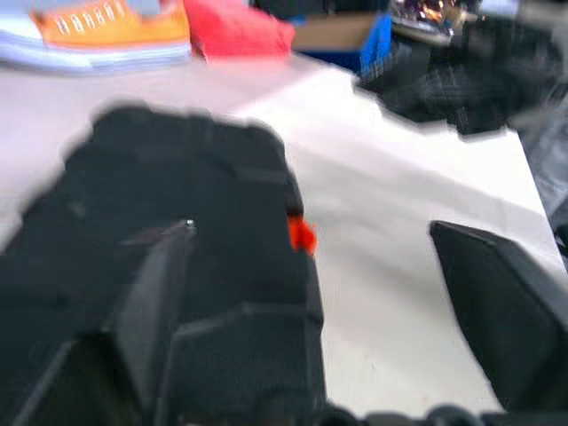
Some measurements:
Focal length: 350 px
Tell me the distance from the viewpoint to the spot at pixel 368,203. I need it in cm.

30.7 cm

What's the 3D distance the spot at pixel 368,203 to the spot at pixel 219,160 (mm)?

154 mm

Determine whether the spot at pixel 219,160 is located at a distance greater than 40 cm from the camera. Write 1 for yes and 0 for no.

0

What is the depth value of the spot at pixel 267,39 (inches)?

24.1 in

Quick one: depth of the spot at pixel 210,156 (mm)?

203 mm

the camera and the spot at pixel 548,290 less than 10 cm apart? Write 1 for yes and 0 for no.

1

